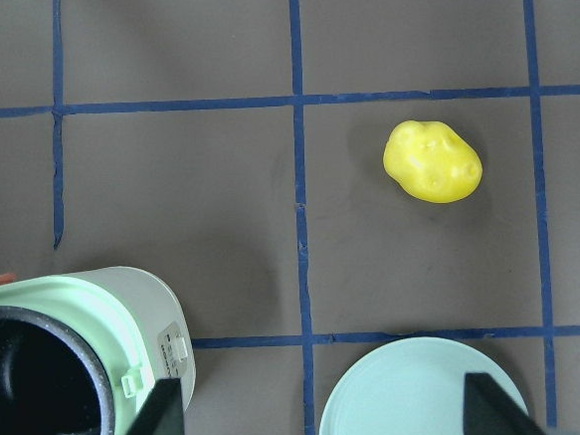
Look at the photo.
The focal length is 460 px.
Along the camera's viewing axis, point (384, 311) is 459 millimeters out.
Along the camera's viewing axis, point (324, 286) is 460 millimeters out.
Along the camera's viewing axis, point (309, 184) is 463 millimeters out.
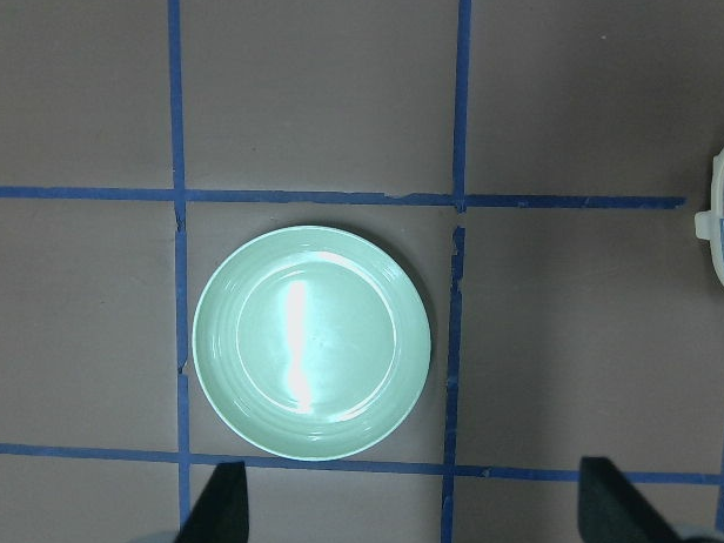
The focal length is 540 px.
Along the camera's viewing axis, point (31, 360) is 506 millimeters out.
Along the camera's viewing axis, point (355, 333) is 479 millimeters out.
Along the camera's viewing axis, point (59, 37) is 469 millimeters out.
